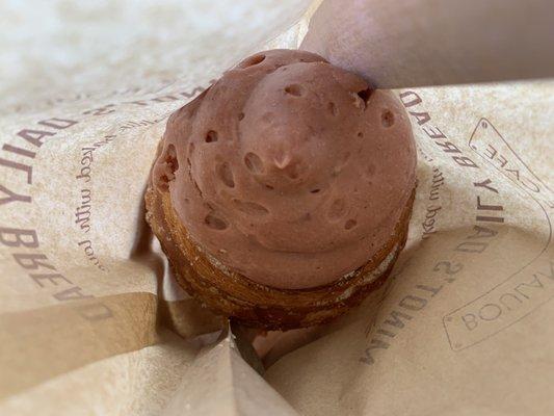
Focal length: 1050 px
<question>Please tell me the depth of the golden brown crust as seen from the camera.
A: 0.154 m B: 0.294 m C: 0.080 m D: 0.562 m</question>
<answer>B</answer>
